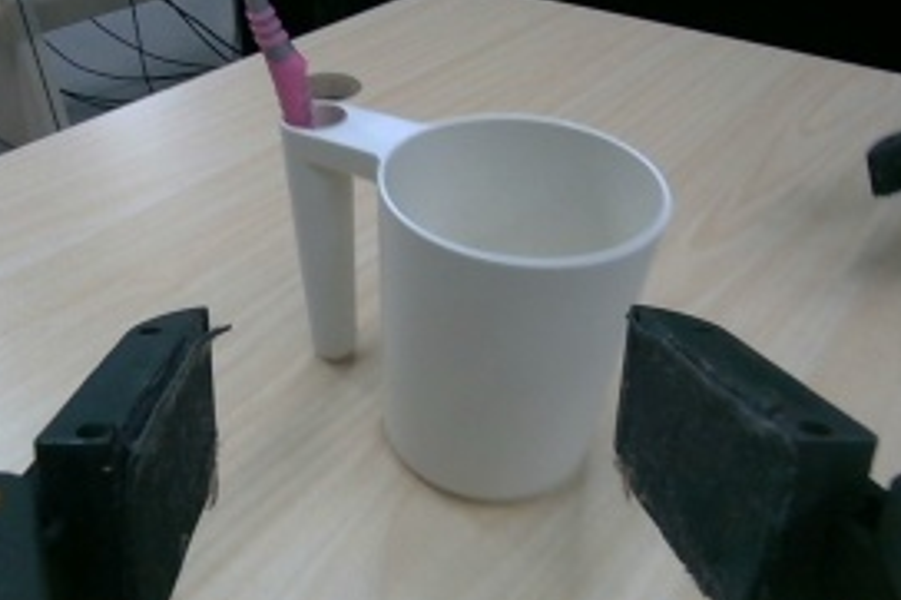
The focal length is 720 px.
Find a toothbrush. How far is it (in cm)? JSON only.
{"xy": [266, 34], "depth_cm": 20.0}
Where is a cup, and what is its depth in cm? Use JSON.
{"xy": [521, 296], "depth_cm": 16.4}
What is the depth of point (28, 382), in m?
0.270
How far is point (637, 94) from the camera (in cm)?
45.6
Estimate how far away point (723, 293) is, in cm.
30.3
